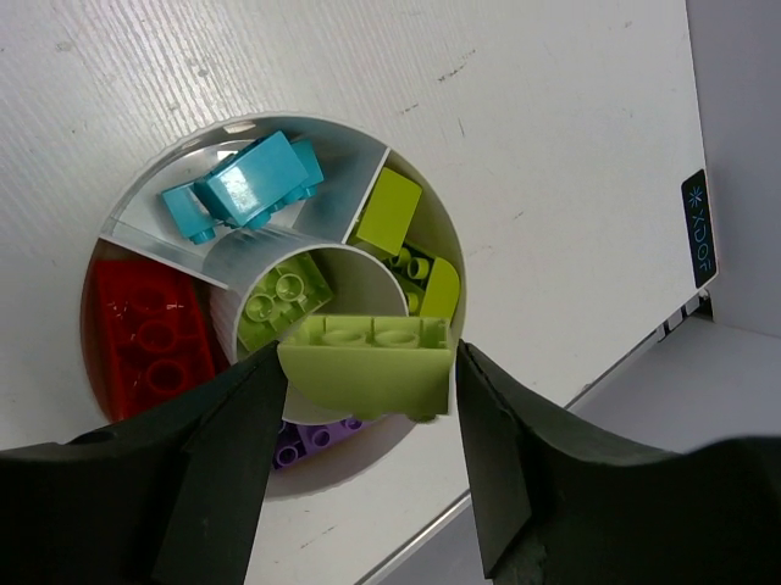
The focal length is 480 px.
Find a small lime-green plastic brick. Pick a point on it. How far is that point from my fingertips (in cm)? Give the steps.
Where the fingertips would meet: pixel (370, 352), depth ≈ 14.9 cm
Small lime-green plastic brick: pixel (370, 368), depth ≈ 13.0 cm
Forward = object depth - fingertip depth = 13.0 - 14.9 = -1.9 cm
Right of the fingertips ≈ 0.1 cm
Down from the fingertips ≈ 0.2 cm
Straight-line distance = √(forward² + right² + down²) = √((-1.9)² + 0.1² + 0.2²) = 1.9 cm
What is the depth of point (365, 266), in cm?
16.8
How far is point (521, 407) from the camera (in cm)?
9.4
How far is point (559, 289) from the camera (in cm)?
37.1
